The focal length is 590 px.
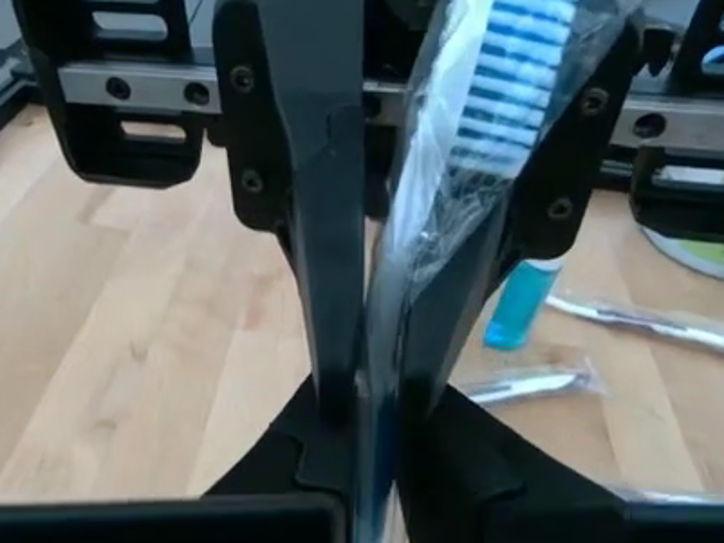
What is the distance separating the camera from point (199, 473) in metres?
0.294

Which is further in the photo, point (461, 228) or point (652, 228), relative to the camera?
point (652, 228)

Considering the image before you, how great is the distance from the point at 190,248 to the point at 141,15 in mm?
291

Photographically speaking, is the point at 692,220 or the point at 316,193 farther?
the point at 692,220

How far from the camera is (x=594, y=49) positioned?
0.099 metres

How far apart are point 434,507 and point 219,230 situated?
1.258 ft

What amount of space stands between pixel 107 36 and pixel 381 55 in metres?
0.067

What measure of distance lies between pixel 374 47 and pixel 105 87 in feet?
0.213

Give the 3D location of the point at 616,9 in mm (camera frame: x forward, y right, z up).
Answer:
(97, 40, 42)

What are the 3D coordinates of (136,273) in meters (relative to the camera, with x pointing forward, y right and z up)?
(0.389, -0.154, -0.001)

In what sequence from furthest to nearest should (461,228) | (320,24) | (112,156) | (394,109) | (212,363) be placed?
1. (212,363)
2. (112,156)
3. (394,109)
4. (320,24)
5. (461,228)

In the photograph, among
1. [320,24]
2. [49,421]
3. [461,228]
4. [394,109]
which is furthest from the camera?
[49,421]

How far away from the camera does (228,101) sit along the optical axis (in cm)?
12.2

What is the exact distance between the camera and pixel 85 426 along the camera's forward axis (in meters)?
0.302

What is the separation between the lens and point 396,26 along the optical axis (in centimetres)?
13.2

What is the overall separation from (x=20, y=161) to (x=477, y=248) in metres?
0.485

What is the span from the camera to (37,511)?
0.035 m

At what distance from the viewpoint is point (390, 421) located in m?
0.086

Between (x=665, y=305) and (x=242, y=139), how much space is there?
0.408m

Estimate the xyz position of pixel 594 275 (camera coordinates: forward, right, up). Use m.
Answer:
(0.460, 0.177, -0.003)

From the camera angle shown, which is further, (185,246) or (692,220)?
(185,246)

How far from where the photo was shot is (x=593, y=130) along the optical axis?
0.387 ft

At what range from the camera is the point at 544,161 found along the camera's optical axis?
0.406ft
